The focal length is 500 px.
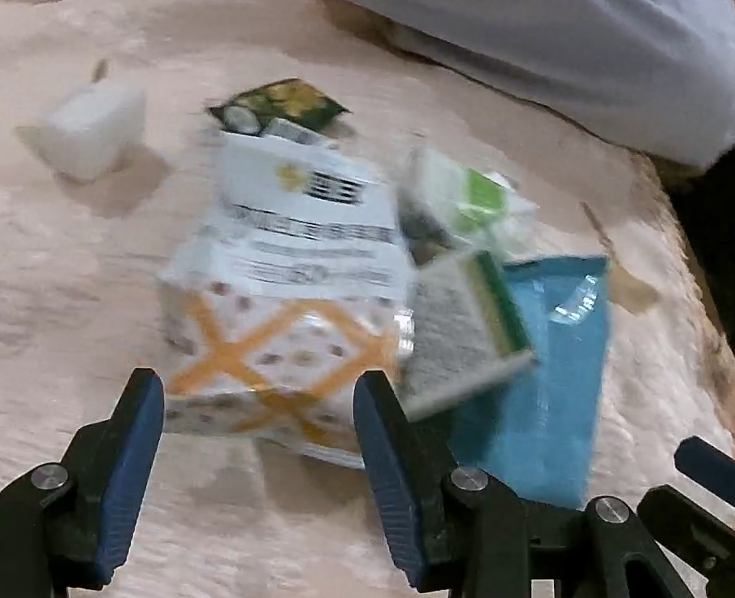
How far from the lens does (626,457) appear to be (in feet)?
0.86

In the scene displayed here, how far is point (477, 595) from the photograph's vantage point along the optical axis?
0.193 ft

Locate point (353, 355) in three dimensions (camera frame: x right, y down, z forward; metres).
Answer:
(-0.004, 0.019, 0.170)

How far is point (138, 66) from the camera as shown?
29.2 cm

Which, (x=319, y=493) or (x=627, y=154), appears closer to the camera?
(x=319, y=493)

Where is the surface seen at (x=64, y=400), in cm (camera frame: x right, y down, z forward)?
(-12.1, 4.4, 17.5)

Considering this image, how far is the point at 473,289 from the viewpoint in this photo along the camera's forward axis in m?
0.18

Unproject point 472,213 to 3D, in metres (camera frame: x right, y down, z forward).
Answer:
(0.051, -0.040, 0.233)

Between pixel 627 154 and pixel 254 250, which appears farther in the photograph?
pixel 627 154

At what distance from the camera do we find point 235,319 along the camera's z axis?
0.17 metres

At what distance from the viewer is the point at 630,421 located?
11.00 inches

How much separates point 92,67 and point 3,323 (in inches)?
7.71

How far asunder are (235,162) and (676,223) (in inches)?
16.50

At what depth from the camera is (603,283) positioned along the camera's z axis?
0.685ft

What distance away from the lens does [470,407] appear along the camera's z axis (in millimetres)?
201

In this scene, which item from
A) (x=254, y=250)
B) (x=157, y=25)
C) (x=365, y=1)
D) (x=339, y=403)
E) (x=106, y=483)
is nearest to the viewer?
(x=106, y=483)

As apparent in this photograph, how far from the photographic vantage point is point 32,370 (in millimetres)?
175

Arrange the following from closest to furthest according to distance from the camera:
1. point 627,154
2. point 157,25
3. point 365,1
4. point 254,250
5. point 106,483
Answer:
point 106,483
point 254,250
point 157,25
point 365,1
point 627,154

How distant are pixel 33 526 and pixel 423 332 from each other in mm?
147

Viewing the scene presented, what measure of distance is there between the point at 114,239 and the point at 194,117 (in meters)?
0.11

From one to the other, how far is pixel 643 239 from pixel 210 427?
36.8 centimetres

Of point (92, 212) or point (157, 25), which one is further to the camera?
point (157, 25)
